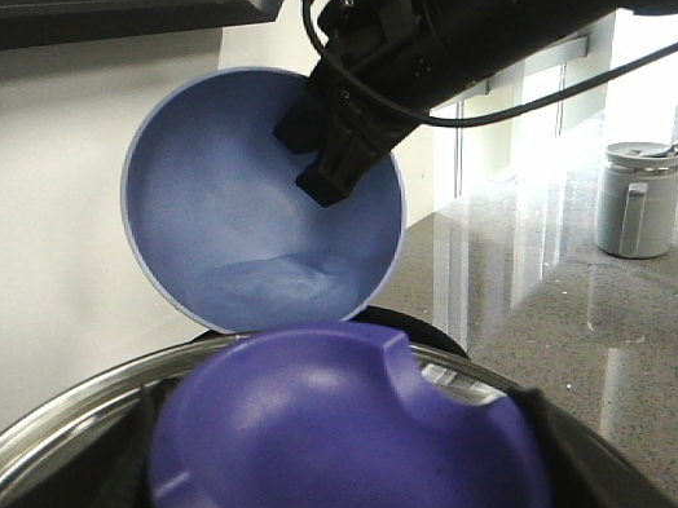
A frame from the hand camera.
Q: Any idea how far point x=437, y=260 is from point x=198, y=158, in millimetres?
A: 479 mm
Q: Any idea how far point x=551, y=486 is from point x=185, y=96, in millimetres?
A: 296 mm
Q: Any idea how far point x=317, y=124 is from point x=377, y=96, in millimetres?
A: 72 mm
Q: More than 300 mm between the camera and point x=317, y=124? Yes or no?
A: Yes
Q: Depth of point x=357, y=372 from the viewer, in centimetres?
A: 9.7 cm
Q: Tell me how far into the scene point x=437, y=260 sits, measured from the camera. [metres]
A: 0.790 m
